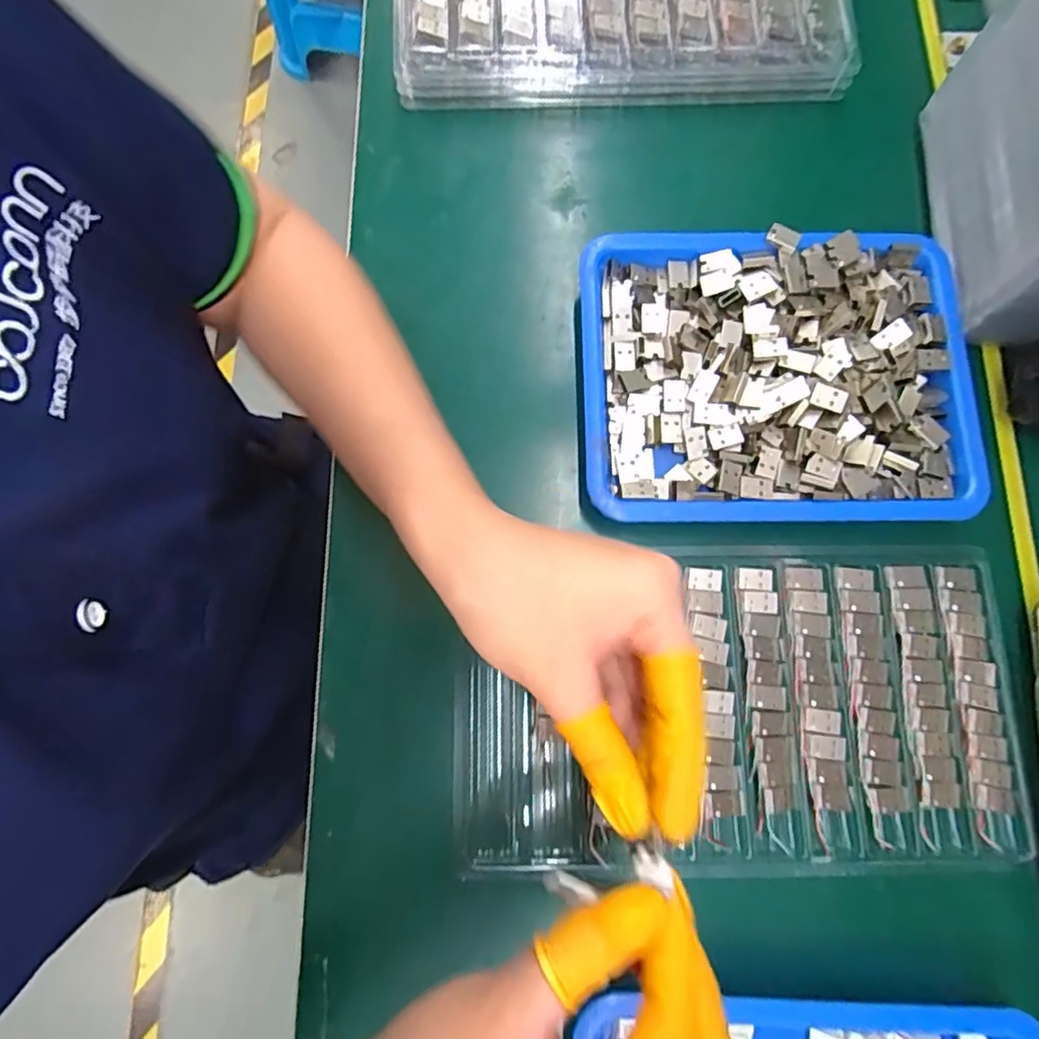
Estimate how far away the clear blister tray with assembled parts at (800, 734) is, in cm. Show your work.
Opposite edges: (455, 726), (1015, 716)
Physical size ≈ 29.3 cm
Size in the image = sqrt((1015 - 455)^2 + (726 - 716)^2) = 560 px
Focal length ≈ 600 px
Distance = focal length * physical size / size in the image = 600 * 29.3 / 560 = 31.4 cm
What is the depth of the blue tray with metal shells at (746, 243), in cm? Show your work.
Opposite edges: (582, 377), (972, 377)
Physical size ≈ 22.2 cm
Size in the image = 972 - 582 = 390 px
Distance = focal length * physical size / size in the image = 600 * 22.2 / 390 = 34.2 cm
